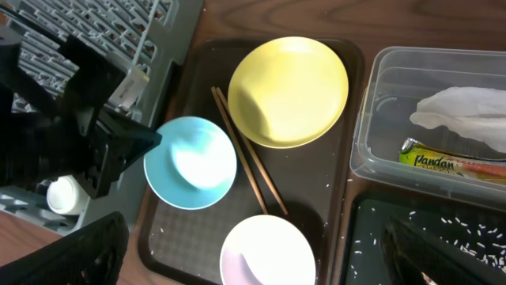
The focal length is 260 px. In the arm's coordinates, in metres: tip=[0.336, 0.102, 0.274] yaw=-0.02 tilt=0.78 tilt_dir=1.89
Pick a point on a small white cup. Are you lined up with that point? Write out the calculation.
Small white cup: at (67, 197)
Where the gripper would land if it went straight down: (315, 224)
Gap right in the image: about -0.335 m
Gap up in the image: about 0.033 m
Image right, in the arm's axes = (cos(yaw), sin(yaw)) = (cos(-0.02), sin(-0.02)) = (1.000, -0.020)
Image up, in the arm's axes = (-sin(yaw), cos(yaw)) = (0.020, 1.000)
Move = gap right * image right + gap up * image up = -0.335 * (1.000, -0.020) + 0.033 * (0.020, 1.000) = (-0.334, 0.040) m
New position = tip + move = (0.336, 0.102) + (-0.334, 0.040) = (0.002, 0.142) m
Length of the move = sqrt((-0.334)^2 + 0.040^2) = 0.336 m
Lined up (within 0.02 m)? 0.336 >= 0.02, so no
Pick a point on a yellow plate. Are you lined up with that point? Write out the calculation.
Yellow plate: at (288, 83)
Where the gripper would land if it went straight down: (315, 224)
Gap right in the image: about -0.026 m
Gap up in the image: about 0.216 m
Image right, in the arm's axes = (cos(yaw), sin(yaw)) = (cos(-0.02), sin(-0.02)) = (1.000, -0.020)
Image up, in the arm's axes = (-sin(yaw), cos(yaw)) = (0.020, 1.000)
Move = gap right * image right + gap up * image up = -0.026 * (1.000, -0.020) + 0.216 * (0.020, 1.000) = (-0.022, 0.217) m
New position = tip + move = (0.336, 0.102) + (-0.022, 0.217) = (0.314, 0.319) m
Length of the move = sqrt((-0.022)^2 + 0.217^2) = 0.218 m
Lined up (within 0.02 m)? 0.218 >= 0.02, so no
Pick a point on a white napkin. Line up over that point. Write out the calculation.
White napkin: at (466, 109)
Where the gripper would land if it went straight down: (315, 224)
Gap right in the image: about 0.187 m
Gap up in the image: about 0.130 m
Image right, in the arm's axes = (cos(yaw), sin(yaw)) = (cos(-0.02), sin(-0.02)) = (1.000, -0.020)
Image up, in the arm's axes = (-sin(yaw), cos(yaw)) = (0.020, 1.000)
Move = gap right * image right + gap up * image up = 0.187 * (1.000, -0.020) + 0.130 * (0.020, 1.000) = (0.190, 0.126) m
New position = tip + move = (0.336, 0.102) + (0.190, 0.126) = (0.526, 0.228) m
Length of the move = sqrt(0.190^2 + 0.126^2) = 0.228 m
Already lined up (within 0.02 m)? 0.228 >= 0.02, so no
